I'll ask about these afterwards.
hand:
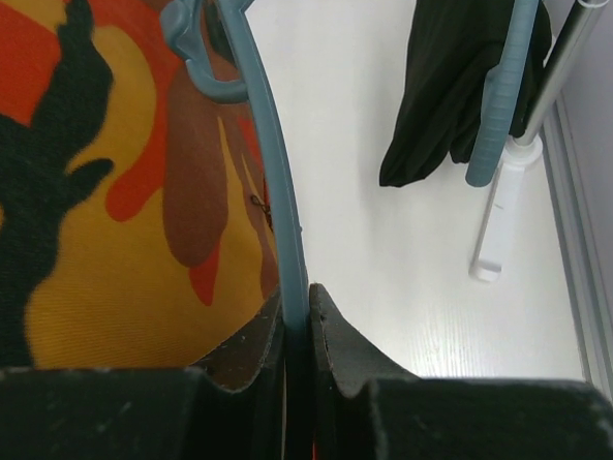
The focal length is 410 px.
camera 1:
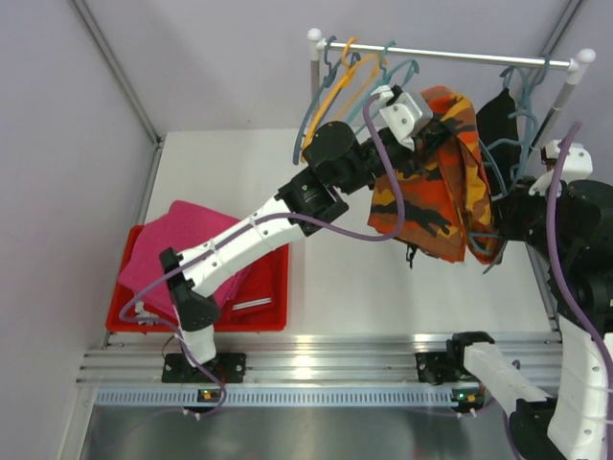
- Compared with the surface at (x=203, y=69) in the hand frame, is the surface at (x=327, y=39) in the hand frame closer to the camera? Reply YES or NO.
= NO
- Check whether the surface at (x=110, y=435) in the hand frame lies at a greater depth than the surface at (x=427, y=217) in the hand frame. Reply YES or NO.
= NO
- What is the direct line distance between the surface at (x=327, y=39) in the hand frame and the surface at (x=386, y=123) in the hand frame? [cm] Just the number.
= 18.5
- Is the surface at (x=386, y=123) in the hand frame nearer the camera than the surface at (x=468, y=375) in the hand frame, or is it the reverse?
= surface at (x=468, y=375) in the hand frame
